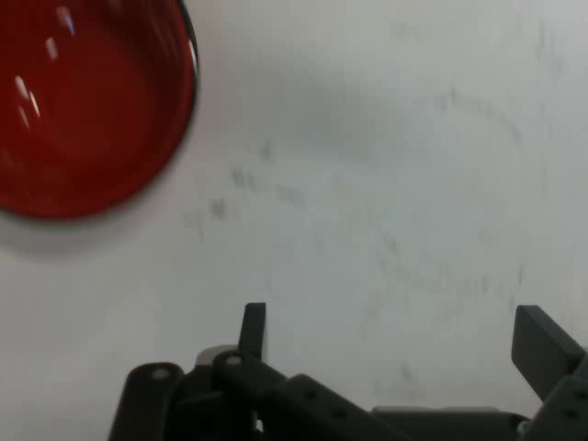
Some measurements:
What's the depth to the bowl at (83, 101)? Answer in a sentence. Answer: Looking through the camera, the bowl at (83, 101) is about 13.2 inches away.
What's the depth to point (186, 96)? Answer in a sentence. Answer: Looking through the camera, point (186, 96) is about 12.3 inches away.
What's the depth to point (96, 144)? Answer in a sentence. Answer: Looking through the camera, point (96, 144) is about 13.1 inches away.
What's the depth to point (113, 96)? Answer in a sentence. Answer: Looking through the camera, point (113, 96) is about 13.1 inches away.
